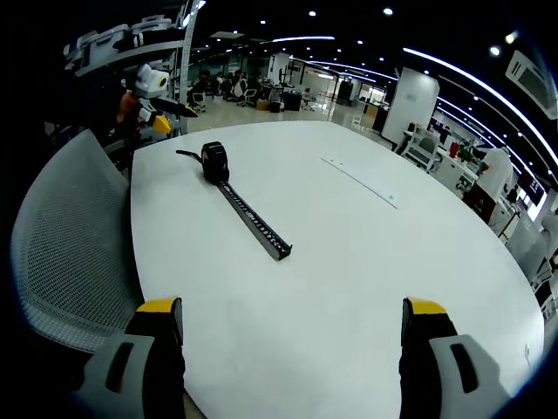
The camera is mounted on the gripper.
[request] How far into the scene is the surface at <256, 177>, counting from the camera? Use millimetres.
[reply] about 454 mm
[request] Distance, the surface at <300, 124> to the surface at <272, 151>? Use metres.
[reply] about 0.469 m
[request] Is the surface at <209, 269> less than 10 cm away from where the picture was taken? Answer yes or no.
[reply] no
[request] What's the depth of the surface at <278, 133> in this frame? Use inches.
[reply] about 29.8 in
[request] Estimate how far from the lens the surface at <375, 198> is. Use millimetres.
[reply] about 475 mm
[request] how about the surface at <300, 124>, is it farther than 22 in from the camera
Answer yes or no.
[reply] yes
